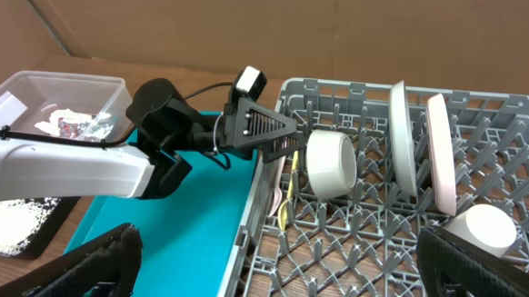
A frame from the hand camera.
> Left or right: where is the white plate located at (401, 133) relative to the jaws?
right
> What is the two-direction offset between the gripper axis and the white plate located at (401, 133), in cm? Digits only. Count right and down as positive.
16.2, 9.2
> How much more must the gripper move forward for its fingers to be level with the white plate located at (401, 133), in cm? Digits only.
28.5
